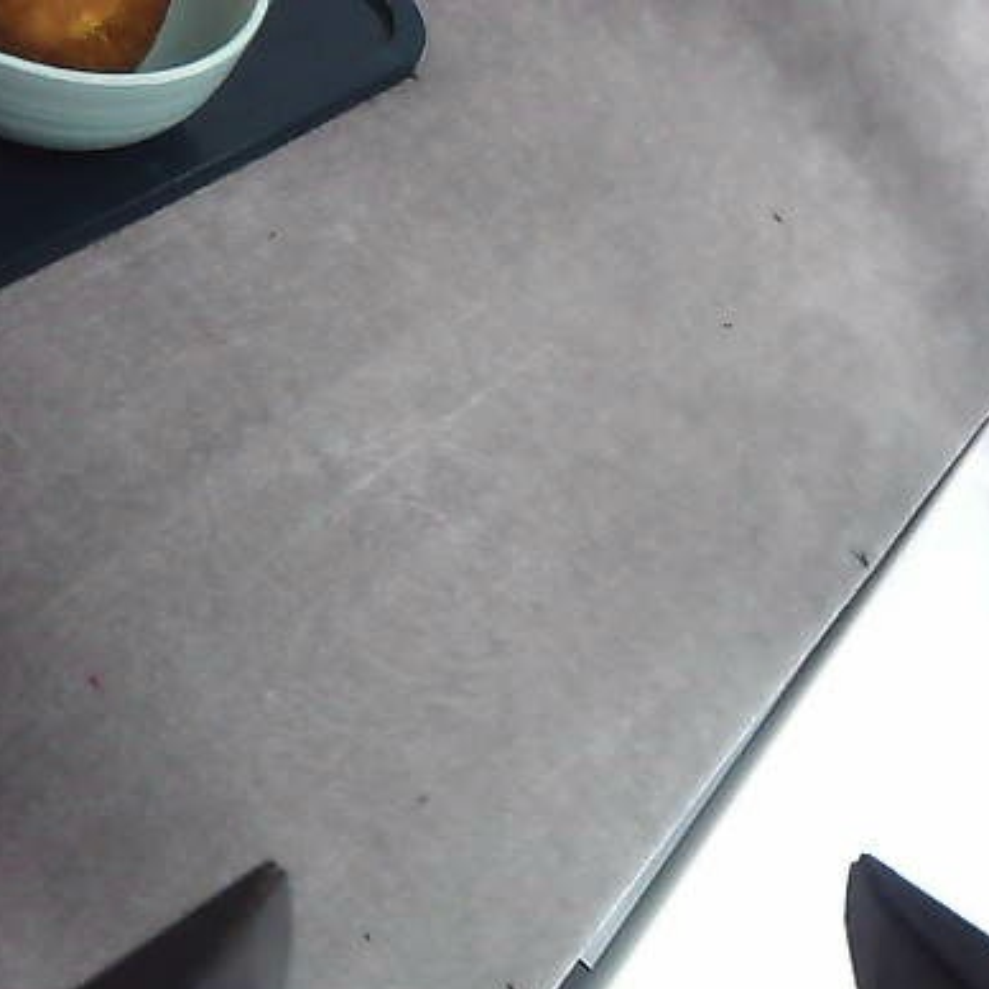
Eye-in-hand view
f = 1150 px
Along the approach direction, how far is the bowl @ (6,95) past the fingertips? (Unit: cm) Roughly is fine. 23 centimeters forward.
What is the up/down distance the TCP must travel in the tool frame to align with the bowl? (Unit: cm) Roughly is fine. Should be 9 centimeters up.
What left-right shift would put the TCP in line with the bowl? (Unit: cm) Roughly is fine. That's 15 centimeters left.
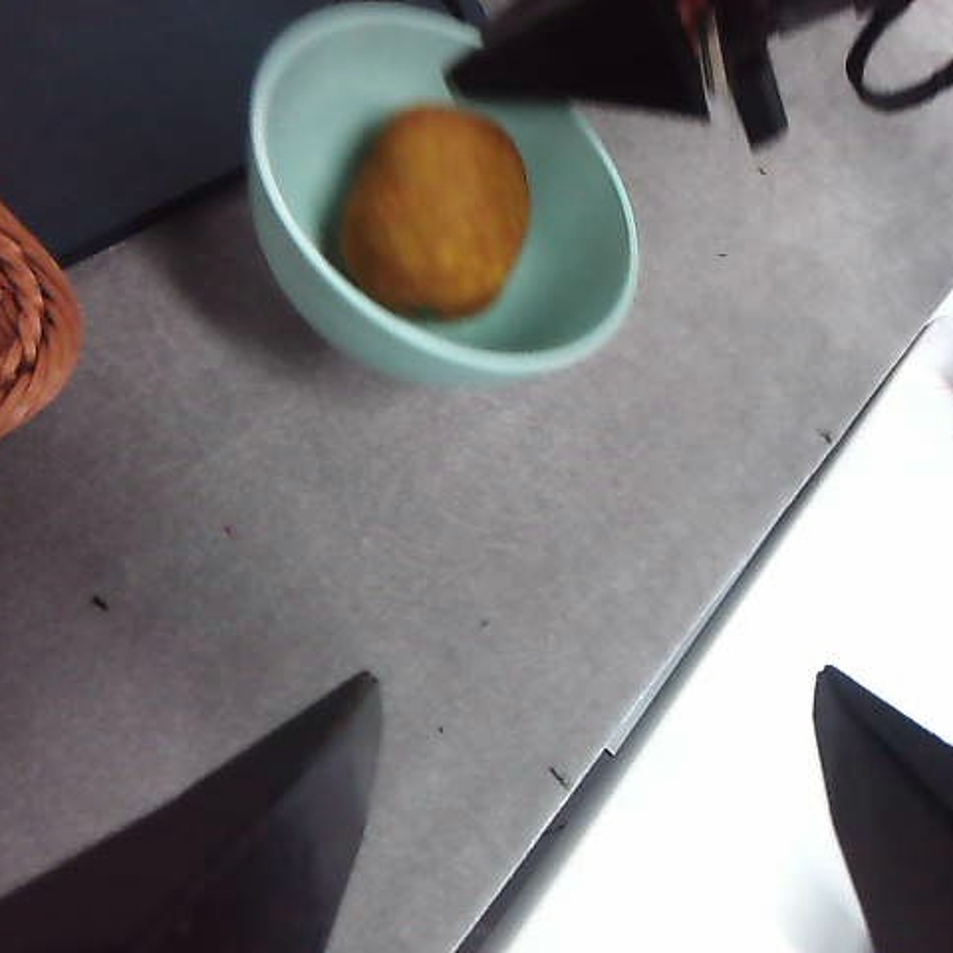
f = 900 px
Along the approach direction, how far is the bowl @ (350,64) past the fingertips? (Unit: cm) Roughly is fine. 22 centimeters forward.
What is the up/down distance the TCP must travel in the tool frame to align with the bowl? (Unit: cm) Roughly is fine. Should be 9 centimeters up.
What left-right shift would put the TCP in line with the bowl? (Unit: cm) Roughly is fine. That's 8 centimeters left.
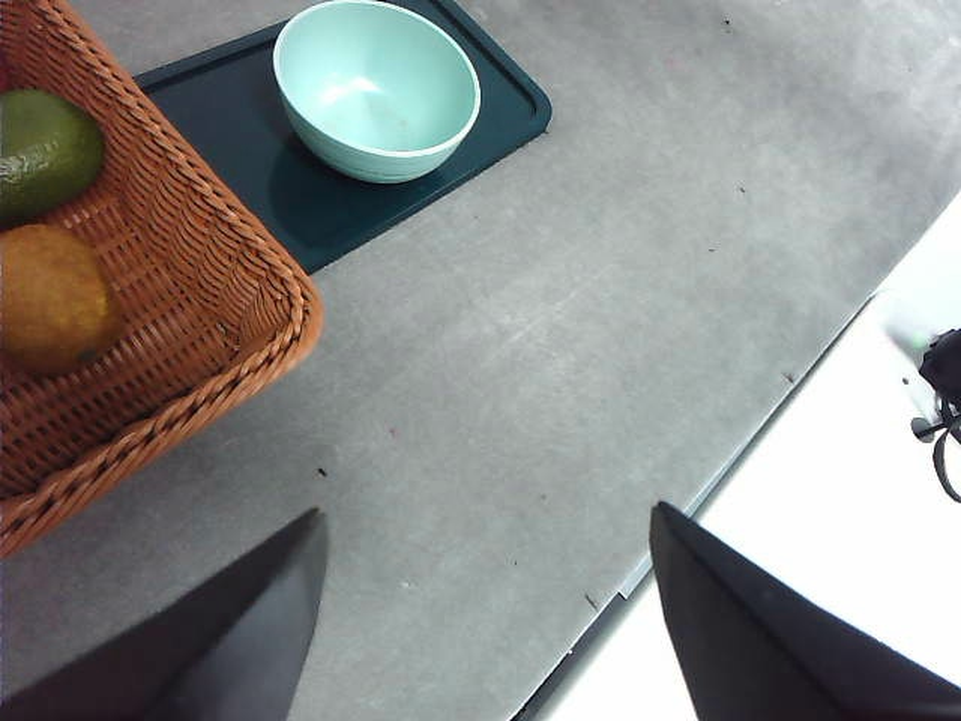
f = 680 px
Along the approach direction, how far is the wicker basket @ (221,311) past the fingertips? (Unit: cm) Roughly is fine. 24 centimeters forward.
What is the up/down distance the TCP must travel in the tool frame to align with the green fruit @ (51,143)? (Unit: cm) Roughly is fine. Should be 5 centimeters up.
What left-right shift would put the TCP in line with the green fruit @ (51,143)? (Unit: cm) Roughly is fine. That's 21 centimeters left.
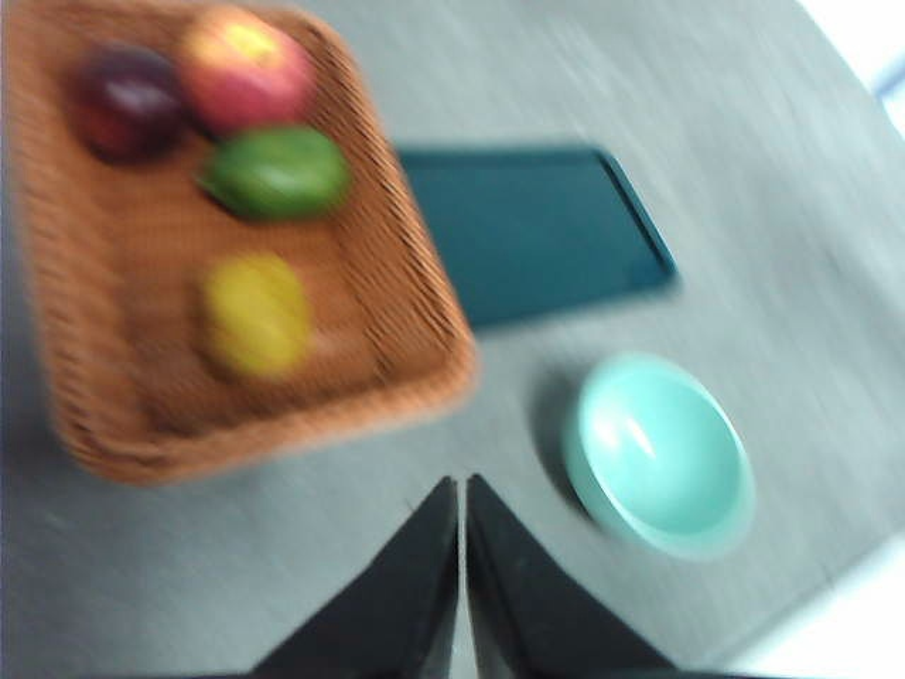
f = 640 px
Along the approach direction, how far is the green fruit @ (280,173) past the fingertips? (Unit: cm) Roughly is fine. 27 centimeters forward.
What is the up/down distance the TCP must travel in the tool frame to align with the red apple @ (246,74)? (Unit: cm) Roughly is fine. Should be 8 centimeters up.
What left-right shift would put the TCP in line with the brown woven wicker basket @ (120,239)? (Unit: cm) Roughly is fine. That's 19 centimeters left.
